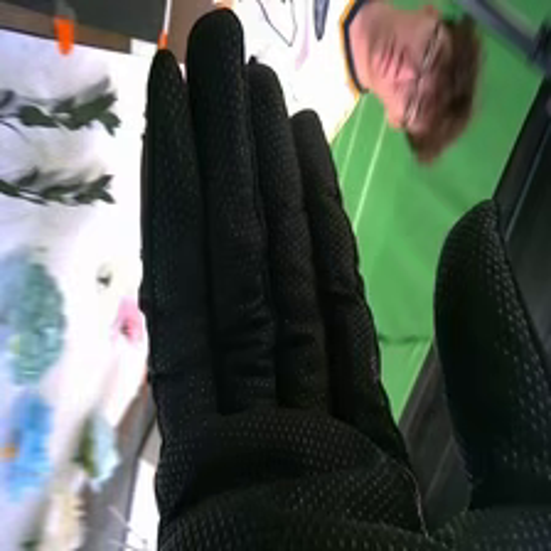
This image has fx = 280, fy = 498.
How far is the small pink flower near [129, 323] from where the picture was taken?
343 mm.
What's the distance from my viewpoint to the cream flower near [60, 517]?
267 mm.
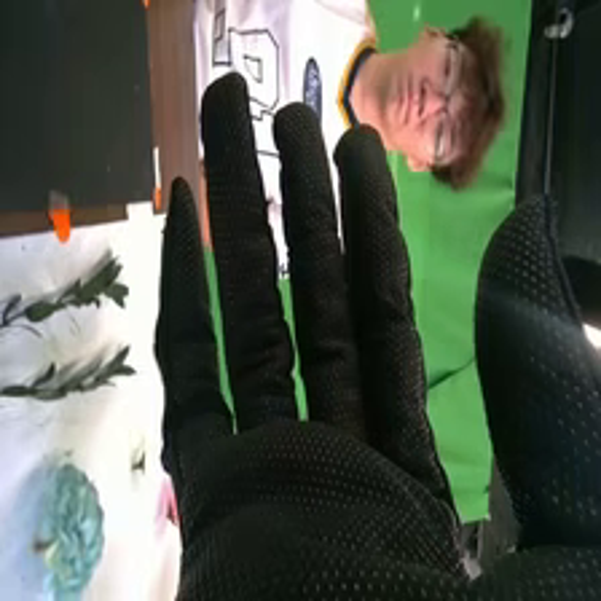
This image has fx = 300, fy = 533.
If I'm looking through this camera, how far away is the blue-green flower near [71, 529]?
171 mm.
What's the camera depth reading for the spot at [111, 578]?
237 mm.
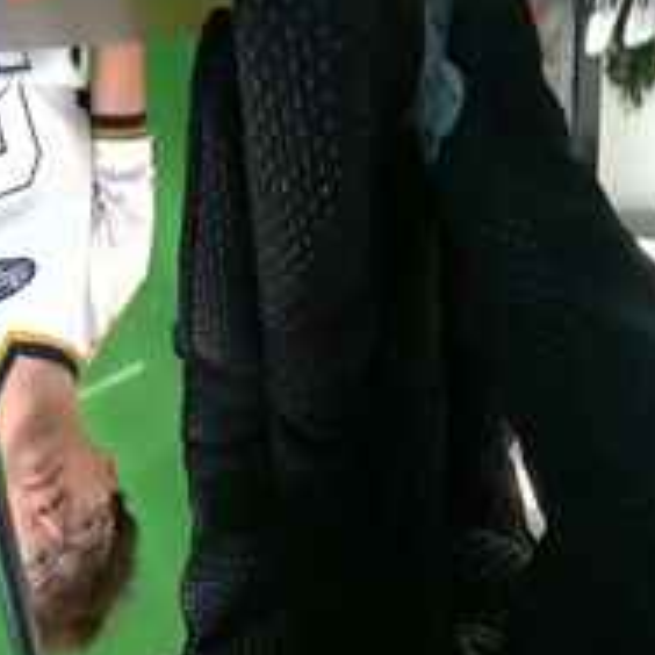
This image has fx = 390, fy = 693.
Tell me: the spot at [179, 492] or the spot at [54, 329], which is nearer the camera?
The spot at [54, 329].
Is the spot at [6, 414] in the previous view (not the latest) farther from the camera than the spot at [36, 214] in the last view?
No.
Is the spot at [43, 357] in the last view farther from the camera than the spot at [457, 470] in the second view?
No.
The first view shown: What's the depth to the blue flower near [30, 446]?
216 mm.
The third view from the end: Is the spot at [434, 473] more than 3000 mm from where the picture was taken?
No.
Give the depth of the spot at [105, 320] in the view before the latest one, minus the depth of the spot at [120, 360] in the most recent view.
-987 mm.
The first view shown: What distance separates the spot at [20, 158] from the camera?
167 mm.
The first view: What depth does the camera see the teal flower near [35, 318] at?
174 mm.
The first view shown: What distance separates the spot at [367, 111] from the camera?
1218 mm.
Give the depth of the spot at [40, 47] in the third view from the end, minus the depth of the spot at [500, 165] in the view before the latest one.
-1126 mm.
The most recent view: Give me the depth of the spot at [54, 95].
635 mm.
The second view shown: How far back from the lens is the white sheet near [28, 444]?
173 mm.
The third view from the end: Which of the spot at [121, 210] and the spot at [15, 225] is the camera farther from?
The spot at [121, 210].
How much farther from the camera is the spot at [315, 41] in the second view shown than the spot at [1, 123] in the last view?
186 mm.
